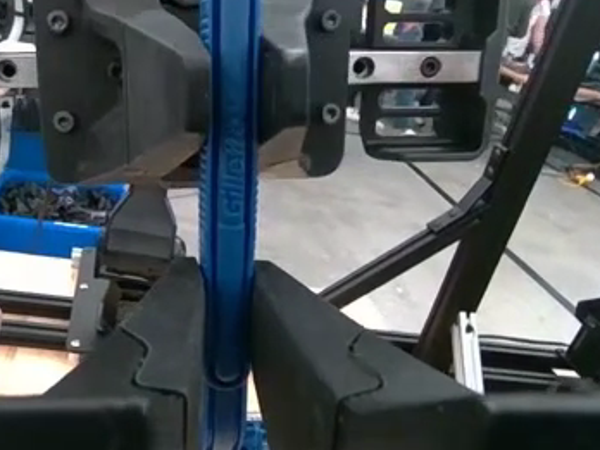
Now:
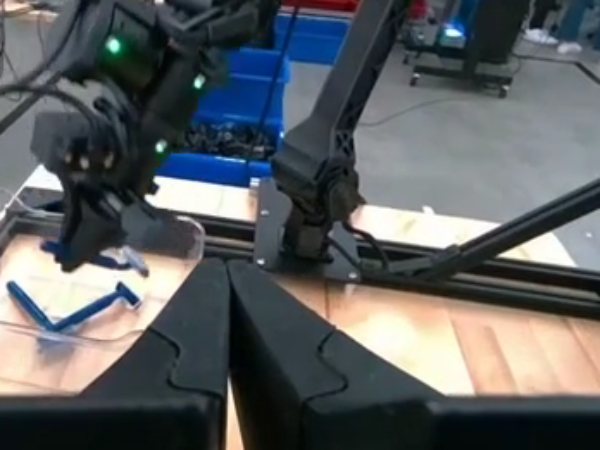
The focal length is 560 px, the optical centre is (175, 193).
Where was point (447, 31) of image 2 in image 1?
hidden
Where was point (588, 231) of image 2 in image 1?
[400, 288]
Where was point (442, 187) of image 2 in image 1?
[274, 247]
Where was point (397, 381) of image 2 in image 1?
on the gripper
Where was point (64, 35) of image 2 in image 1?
moved
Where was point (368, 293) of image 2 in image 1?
hidden
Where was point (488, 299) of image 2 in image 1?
hidden
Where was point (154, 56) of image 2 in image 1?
moved
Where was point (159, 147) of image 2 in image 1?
moved
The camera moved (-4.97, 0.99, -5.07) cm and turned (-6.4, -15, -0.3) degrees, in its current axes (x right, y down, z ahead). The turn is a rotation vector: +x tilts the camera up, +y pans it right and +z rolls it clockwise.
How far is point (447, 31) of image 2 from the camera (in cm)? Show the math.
Match in image 1: hidden, so can't triangulate
Depth by eye ≈ 365.3 cm
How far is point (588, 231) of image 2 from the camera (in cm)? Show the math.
Match in image 1: (400, 288)
Lens distortion: too large to triangulate
Depth by eye ≈ 220.3 cm
